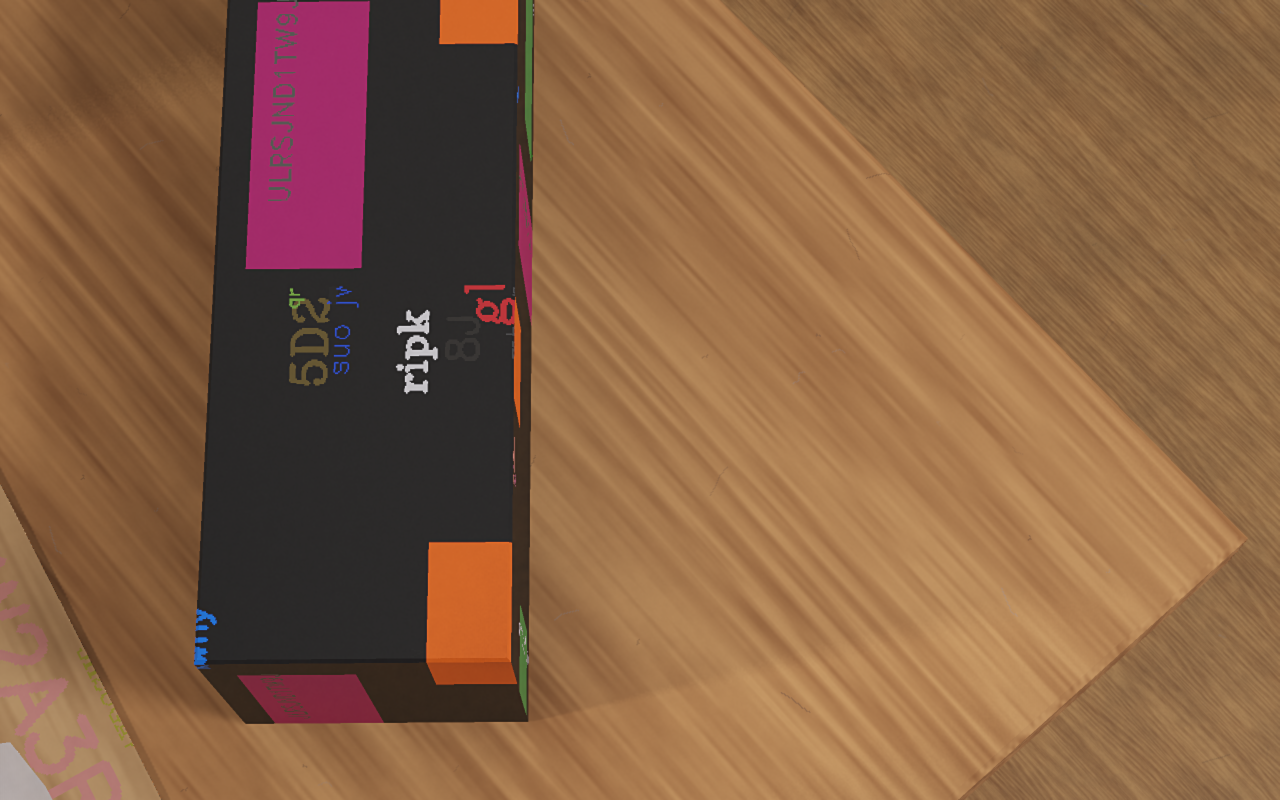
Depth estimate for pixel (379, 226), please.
58.1cm
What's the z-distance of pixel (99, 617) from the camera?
62.7cm
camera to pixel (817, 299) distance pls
65.1cm
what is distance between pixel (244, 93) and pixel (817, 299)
15.8cm
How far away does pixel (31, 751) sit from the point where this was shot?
61.5cm
